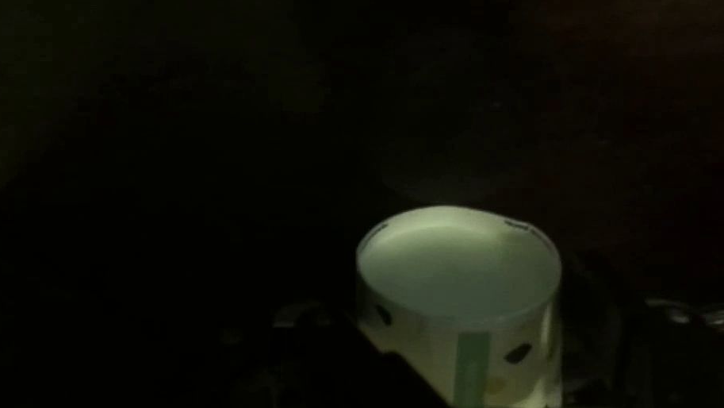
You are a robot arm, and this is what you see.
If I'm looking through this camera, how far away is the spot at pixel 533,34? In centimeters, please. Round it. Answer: approx. 16 centimeters
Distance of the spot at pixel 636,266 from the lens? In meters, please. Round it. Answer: approx. 0.21 meters
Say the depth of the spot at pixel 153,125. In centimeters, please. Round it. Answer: approx. 18 centimeters
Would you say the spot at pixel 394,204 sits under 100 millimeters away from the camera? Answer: no
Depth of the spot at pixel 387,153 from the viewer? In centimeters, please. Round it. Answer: approx. 19 centimeters
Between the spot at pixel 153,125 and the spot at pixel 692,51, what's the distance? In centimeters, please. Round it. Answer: approx. 16 centimeters
